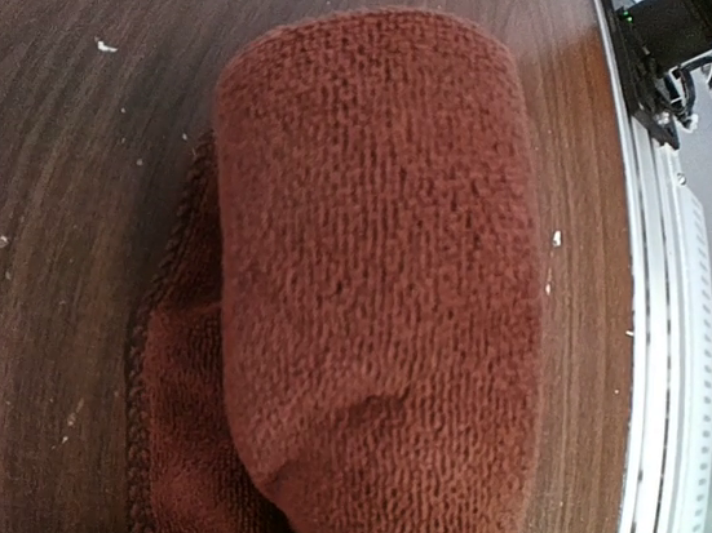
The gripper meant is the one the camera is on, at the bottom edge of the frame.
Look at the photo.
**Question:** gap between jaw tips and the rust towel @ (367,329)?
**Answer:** That's about 6.3 cm.

